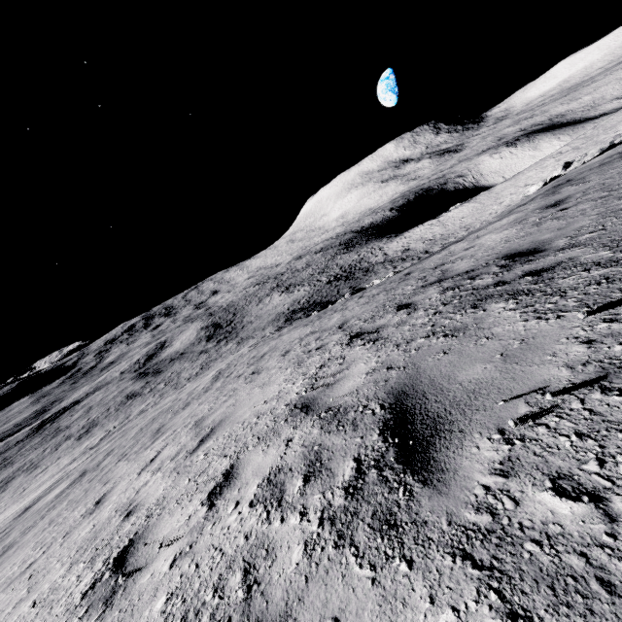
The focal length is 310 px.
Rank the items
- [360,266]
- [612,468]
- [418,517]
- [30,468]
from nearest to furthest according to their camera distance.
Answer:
[612,468] < [418,517] < [30,468] < [360,266]

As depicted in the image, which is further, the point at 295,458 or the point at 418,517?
the point at 295,458

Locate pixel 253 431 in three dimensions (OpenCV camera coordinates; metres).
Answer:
(-0.73, 1.52, 3.91)

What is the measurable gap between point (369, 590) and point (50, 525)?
29.4 ft

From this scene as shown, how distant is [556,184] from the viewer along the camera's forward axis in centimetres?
1119

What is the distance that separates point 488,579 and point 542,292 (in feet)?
9.07

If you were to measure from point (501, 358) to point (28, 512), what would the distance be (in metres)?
15.4

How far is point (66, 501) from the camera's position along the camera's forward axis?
8.39 meters

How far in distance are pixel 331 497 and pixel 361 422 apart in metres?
0.70

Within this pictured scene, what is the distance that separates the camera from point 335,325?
854 cm

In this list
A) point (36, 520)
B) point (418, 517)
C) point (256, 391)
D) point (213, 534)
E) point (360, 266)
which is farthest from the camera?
point (360, 266)

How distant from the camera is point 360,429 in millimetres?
2371

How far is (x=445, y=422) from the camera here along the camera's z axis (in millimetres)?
1903

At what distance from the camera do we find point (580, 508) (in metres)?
1.08

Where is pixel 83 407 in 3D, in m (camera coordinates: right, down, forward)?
(-40.83, 17.33, 55.72)

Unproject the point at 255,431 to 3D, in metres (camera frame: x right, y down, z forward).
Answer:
(-0.70, 1.50, 3.90)

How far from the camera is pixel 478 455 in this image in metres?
1.54

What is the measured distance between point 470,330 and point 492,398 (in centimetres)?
127

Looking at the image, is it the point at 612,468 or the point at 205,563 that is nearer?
the point at 612,468

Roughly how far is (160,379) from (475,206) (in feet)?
176

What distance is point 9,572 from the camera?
17.3 feet

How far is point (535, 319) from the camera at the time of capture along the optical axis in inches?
100

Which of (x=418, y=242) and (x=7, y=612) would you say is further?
(x=418, y=242)
